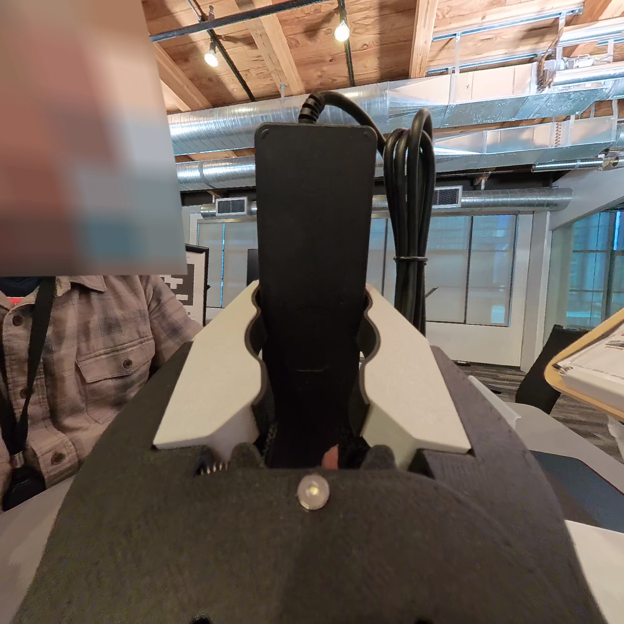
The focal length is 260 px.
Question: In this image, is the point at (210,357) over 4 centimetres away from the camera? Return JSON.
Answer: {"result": true}

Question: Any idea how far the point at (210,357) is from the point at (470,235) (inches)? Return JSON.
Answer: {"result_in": 229.3}

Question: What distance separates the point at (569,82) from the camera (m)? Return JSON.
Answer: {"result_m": 2.020}

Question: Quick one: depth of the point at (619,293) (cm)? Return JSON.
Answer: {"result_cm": 426.4}

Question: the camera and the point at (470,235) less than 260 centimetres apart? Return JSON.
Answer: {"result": false}

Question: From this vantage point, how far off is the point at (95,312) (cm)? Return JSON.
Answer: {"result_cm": 39.7}

